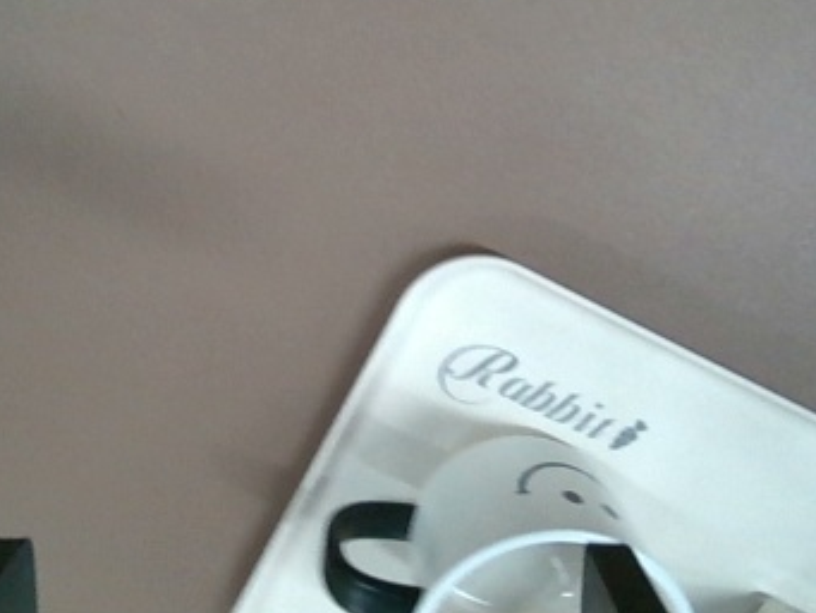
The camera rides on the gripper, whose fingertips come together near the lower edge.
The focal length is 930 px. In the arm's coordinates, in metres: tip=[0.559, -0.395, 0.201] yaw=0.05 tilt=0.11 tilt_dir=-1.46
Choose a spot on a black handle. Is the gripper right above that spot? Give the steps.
Black handle: at (384, 602)
Going straight down, the gripper lands at: (336, 295)
Offset right in the image ≈ 0.016 m
Offset up in the image ≈ -0.090 m
Image right, in the arm's axes = (cos(yaw), sin(yaw)) = (cos(0.05), sin(0.05)) = (0.999, 0.050)
Image up, in the arm's axes = (-sin(yaw), cos(yaw)) = (-0.050, 0.999)
Move = offset right · image right + offset up · image up = 0.016 · (0.999, 0.050) + (-0.090) · (-0.050, 0.999) = (0.020, -0.089) m
Target = tip + move = (0.559, -0.395) + (0.020, -0.089) = (0.579, -0.484) m
Distance to move = √(0.020² + (-0.089)²) = 0.091 m
Lined up (within 0.02 m)? 0.091 ≥ 0.02, so no
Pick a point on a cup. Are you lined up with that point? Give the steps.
Cup: at (498, 525)
Going straight down, the gripper lands at: (336, 295)
Offset right in the image ≈ 0.054 m
Offset up in the image ≈ -0.060 m
Image right, in the arm's axes = (cos(yaw), sin(yaw)) = (cos(0.05), sin(0.05)) = (0.999, 0.050)
Image up, in the arm's axes = (-sin(yaw), cos(yaw)) = (-0.050, 0.999)
Move = offset right · image right + offset up · image up = 0.054 · (0.999, 0.050) + (-0.060) · (-0.050, 0.999) = (0.057, -0.057) m
Target = tip + move = (0.559, -0.395) + (0.057, -0.057) = (0.616, -0.452) m
Distance to move = √(0.057² + (-0.057)²) = 0.081 m
Lined up (within 0.02 m)? 0.081 ≥ 0.02, so no
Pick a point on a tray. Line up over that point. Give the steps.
Tray: at (766, 501)
Going straight down, the gripper lands at: (336, 295)
Offset right in the image ≈ 0.178 m
Offset up in the image ≈ -0.093 m
Image right, in the arm's axes = (cos(yaw), sin(yaw)) = (cos(0.05), sin(0.05)) = (0.999, 0.050)
Image up, in the arm's axes = (-sin(yaw), cos(yaw)) = (-0.050, 0.999)
Move = offset right · image right + offset up · image up = 0.178 · (0.999, 0.050) + (-0.093) · (-0.050, 0.999) = (0.182, -0.084) m
Target = tip + move = (0.559, -0.395) + (0.182, -0.084) = (0.741, -0.479) m
Distance to move = √(0.182² + (-0.084)²) = 0.200 m
Lined up before the move (within 0.02 m)? 0.200 ≥ 0.02, so no
